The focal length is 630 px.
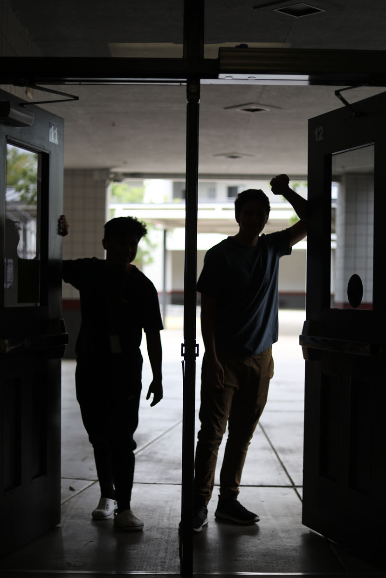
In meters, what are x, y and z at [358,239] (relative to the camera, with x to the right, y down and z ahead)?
(0.99, -0.30, 3.77)

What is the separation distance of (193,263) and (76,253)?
7.64m

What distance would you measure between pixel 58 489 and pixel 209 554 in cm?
84

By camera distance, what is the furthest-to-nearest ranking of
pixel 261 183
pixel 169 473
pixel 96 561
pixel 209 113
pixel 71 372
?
1. pixel 261 183
2. pixel 71 372
3. pixel 209 113
4. pixel 169 473
5. pixel 96 561

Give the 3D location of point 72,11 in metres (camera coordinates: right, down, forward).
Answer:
(-0.66, -1.54, 3.52)

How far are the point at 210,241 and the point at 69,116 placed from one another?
9274 mm

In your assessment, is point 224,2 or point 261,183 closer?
point 224,2

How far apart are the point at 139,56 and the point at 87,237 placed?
5891 millimetres

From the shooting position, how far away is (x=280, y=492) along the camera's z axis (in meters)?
3.76

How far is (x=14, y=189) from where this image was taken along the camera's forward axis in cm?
322

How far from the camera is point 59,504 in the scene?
311 cm

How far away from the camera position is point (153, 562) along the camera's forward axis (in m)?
2.65

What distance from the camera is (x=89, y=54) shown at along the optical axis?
424 cm

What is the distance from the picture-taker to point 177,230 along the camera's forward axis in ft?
60.2

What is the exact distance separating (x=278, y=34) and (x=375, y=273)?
1980 mm

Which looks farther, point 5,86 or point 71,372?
point 71,372

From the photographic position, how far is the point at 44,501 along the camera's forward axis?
2.97 metres

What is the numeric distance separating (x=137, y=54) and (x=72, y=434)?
302cm

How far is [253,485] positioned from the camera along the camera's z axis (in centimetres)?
390

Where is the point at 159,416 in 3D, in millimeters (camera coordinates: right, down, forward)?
(-320, 1221, 5967)

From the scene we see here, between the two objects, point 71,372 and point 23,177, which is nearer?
point 23,177

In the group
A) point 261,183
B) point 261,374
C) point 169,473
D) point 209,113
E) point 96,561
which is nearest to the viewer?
point 96,561

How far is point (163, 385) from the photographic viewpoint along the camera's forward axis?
7952 millimetres
